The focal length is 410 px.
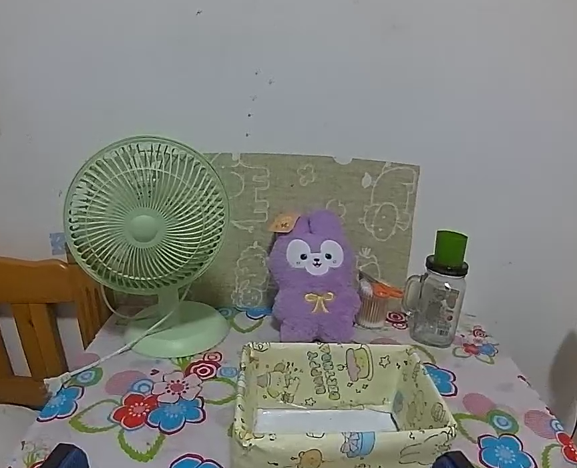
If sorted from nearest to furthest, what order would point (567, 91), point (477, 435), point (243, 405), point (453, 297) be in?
point (243, 405) → point (477, 435) → point (453, 297) → point (567, 91)

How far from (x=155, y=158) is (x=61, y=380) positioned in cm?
33.2

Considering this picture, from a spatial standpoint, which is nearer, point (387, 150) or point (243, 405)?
point (243, 405)

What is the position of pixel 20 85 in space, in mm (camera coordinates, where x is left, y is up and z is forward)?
(495, 323, 636)

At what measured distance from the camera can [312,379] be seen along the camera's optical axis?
44.8 centimetres

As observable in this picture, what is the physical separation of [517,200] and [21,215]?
0.985 meters

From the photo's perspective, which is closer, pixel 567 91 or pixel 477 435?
pixel 477 435

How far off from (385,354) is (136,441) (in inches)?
12.10

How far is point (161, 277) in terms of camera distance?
526mm

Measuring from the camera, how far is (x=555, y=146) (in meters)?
0.711

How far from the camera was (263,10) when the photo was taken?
639 mm

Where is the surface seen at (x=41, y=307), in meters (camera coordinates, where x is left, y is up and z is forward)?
(0.500, -0.126, 0.715)

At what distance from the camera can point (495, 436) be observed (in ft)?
1.398

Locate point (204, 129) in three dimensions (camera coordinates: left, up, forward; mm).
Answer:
(141, 186, 690)

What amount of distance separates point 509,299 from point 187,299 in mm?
669

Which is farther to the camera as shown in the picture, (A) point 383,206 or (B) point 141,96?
(A) point 383,206

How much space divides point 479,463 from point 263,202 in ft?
1.753

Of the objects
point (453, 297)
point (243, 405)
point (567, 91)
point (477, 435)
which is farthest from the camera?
point (567, 91)

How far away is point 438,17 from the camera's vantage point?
64.8 cm

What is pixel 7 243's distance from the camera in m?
0.707

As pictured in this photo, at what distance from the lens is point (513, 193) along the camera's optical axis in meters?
0.734

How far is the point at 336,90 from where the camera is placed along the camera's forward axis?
683 millimetres

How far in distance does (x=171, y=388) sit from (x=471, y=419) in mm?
407
